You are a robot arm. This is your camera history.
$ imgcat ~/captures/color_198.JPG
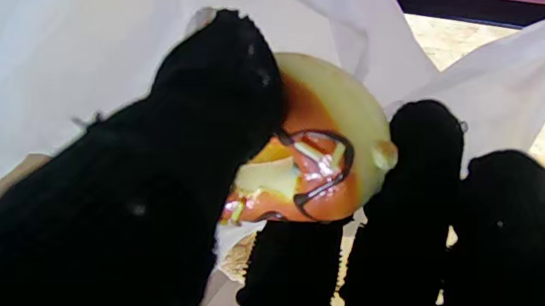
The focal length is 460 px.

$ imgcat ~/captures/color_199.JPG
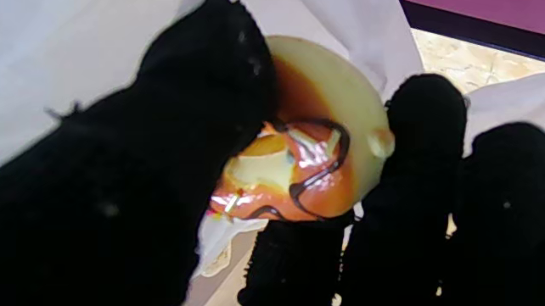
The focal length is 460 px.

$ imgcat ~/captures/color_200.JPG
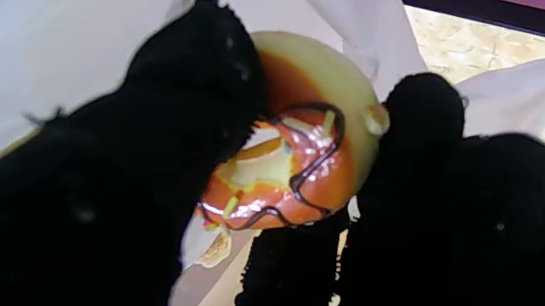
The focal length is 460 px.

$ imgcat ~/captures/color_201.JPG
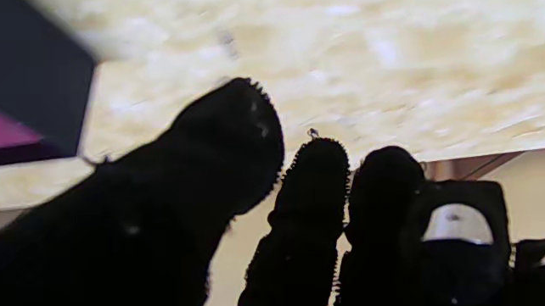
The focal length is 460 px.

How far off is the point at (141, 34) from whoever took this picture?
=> Approximately 31.9 cm.
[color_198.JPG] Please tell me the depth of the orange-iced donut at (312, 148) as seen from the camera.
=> Approximately 10.0 cm.
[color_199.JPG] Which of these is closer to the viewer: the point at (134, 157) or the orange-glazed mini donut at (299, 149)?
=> The point at (134, 157).
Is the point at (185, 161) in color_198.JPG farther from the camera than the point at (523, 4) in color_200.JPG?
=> No.
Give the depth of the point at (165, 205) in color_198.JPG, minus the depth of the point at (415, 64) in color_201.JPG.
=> -25.9 cm.
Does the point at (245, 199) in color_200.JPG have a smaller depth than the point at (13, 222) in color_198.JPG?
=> No.
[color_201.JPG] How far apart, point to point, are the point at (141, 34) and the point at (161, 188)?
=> Approximately 26.9 cm.
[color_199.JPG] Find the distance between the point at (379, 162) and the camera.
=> Approximately 10.2 cm.
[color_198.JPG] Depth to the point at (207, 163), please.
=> Approximately 7.2 cm.
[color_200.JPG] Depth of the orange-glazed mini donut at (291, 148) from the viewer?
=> Approximately 9.0 cm.
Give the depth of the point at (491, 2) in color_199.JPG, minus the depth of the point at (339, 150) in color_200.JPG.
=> 12.6 cm.
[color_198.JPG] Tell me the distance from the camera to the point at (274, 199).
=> Approximately 10.6 cm.
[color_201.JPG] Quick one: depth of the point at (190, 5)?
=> Approximately 29.2 cm.
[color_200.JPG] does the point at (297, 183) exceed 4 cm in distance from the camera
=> Yes.
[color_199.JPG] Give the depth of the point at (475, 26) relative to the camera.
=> Approximately 20.9 cm.
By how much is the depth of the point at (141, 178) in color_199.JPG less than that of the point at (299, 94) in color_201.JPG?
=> 30.6 cm.
